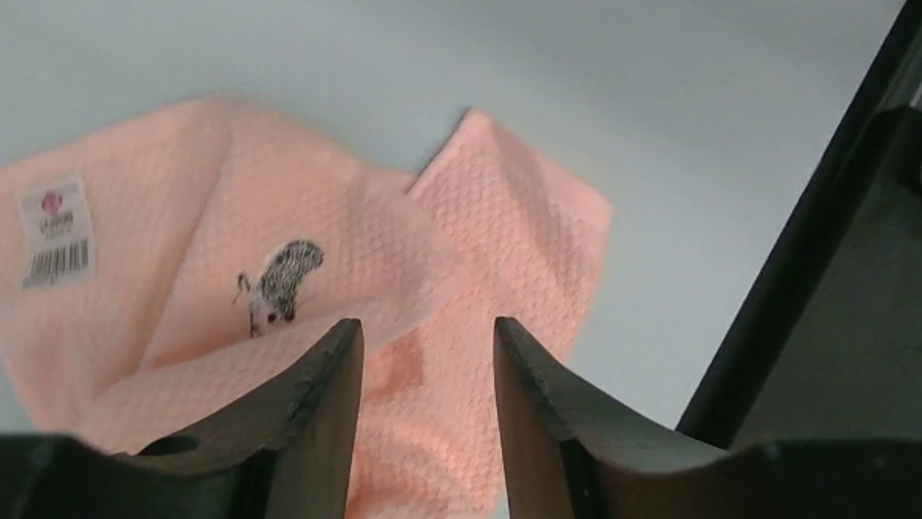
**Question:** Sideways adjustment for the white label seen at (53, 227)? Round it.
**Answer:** left 16 cm

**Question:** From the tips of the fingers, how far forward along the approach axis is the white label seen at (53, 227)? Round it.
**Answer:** roughly 9 cm

